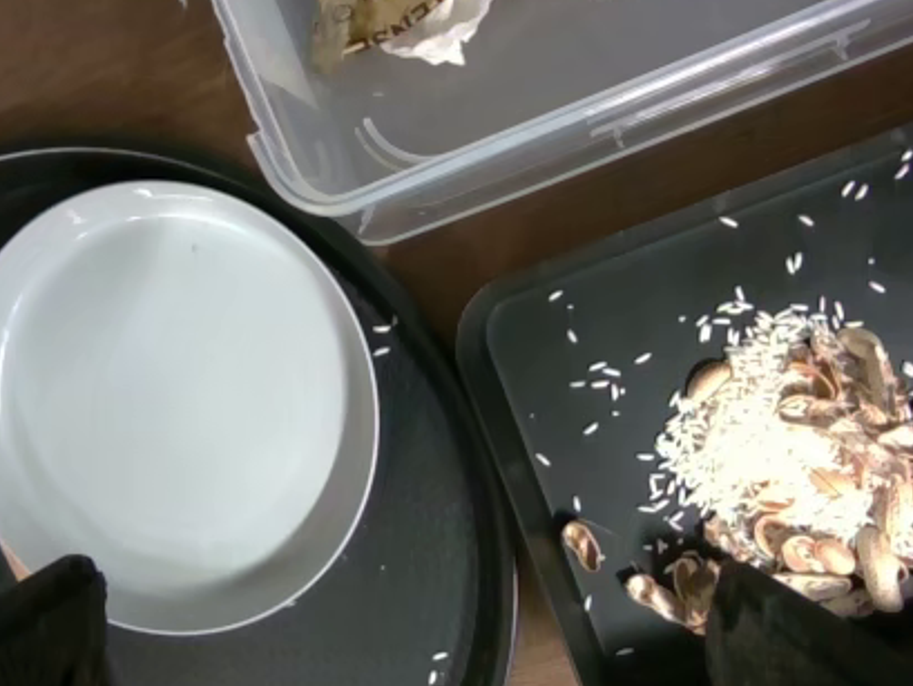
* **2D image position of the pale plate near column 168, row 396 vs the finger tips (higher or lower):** higher
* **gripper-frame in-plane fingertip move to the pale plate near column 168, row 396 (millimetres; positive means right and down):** [-102, 84]
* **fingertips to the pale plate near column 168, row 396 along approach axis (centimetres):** 20.0
